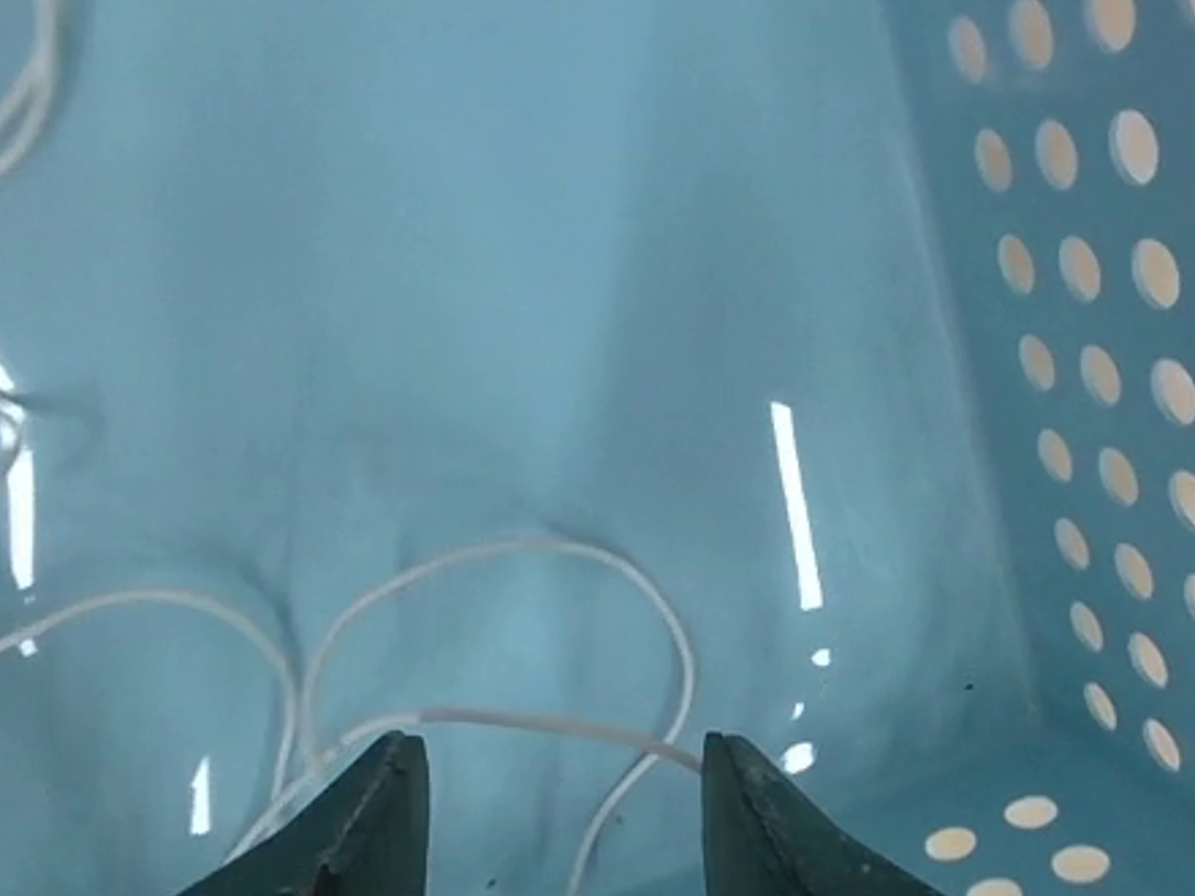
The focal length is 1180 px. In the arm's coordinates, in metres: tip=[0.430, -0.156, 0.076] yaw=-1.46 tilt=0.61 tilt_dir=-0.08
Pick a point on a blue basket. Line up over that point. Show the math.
Blue basket: pixel (837, 281)
Spot straight below the gripper: (525, 640)
Error right in the picture: about 0.050 m
Error up in the picture: about 0.059 m
Picture right, in the arm's axes = (cos(yaw), sin(yaw)) = (cos(-1.46), sin(-1.46)) = (0.111, -0.994)
Picture up, in the arm's axes = (-sin(yaw), cos(yaw)) = (0.994, 0.111)
Move = error right * picture right + error up * picture up = 0.050 * (0.111, -0.994) + 0.059 * (0.994, 0.111) = (0.064, -0.043) m
Goal = tip + move = (0.430, -0.156) + (0.064, -0.043) = (0.494, -0.199) m
Distance to move = sqrt(0.064^2 + (-0.043)^2) = 0.077 m
Lined up already (within 0.02 m)? 0.077 >= 0.02, so no
